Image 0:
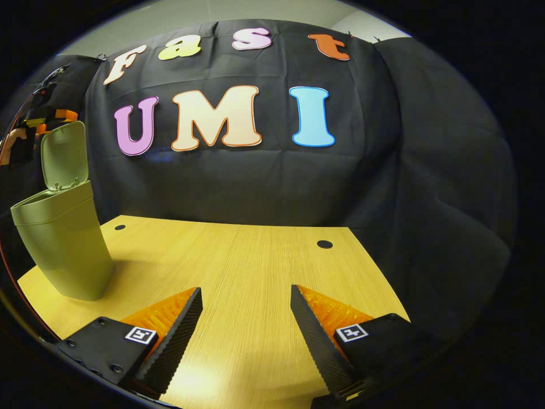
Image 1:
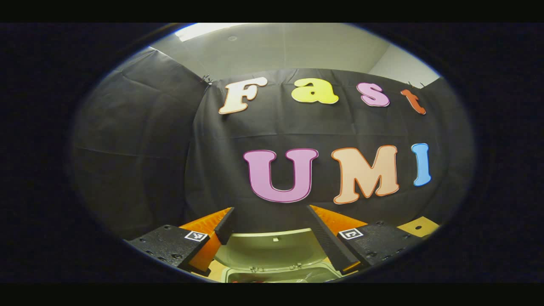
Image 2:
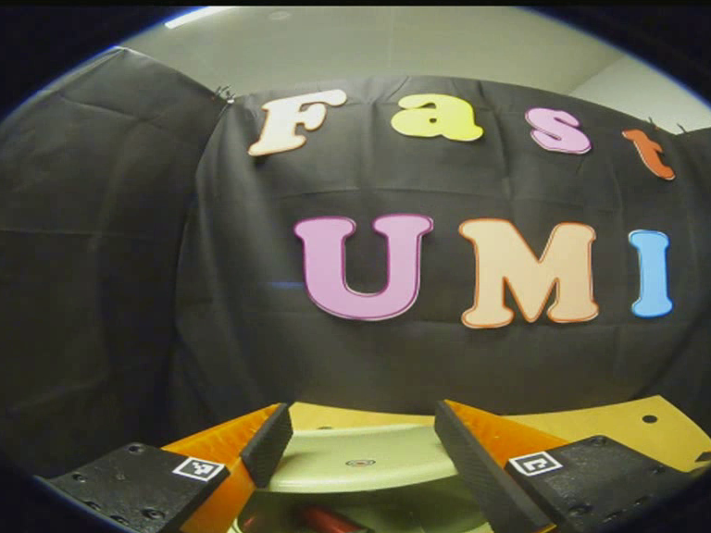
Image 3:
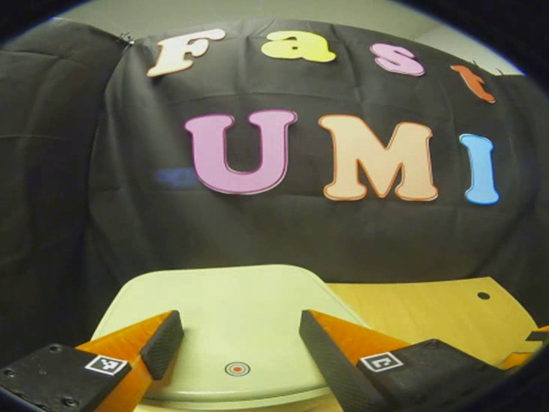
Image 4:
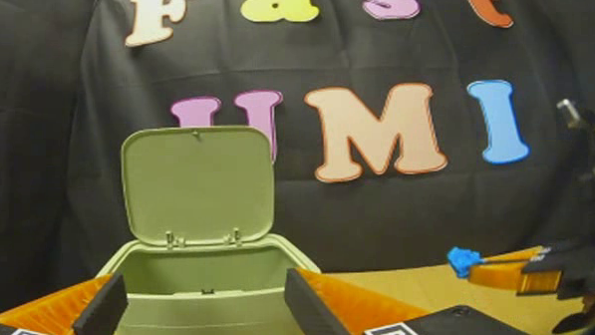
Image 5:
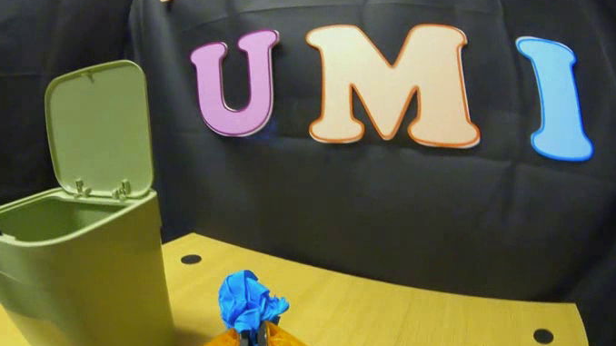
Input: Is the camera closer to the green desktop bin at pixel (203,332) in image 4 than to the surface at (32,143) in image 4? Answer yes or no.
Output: Yes
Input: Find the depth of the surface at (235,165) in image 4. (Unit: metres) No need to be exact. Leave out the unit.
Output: 0.40
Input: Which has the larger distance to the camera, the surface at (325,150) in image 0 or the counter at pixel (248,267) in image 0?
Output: surface at (325,150) in image 0
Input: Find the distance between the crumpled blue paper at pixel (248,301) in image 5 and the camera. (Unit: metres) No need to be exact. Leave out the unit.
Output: 0.14
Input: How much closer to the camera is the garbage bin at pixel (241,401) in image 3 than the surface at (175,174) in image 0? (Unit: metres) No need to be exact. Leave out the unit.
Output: 0.60
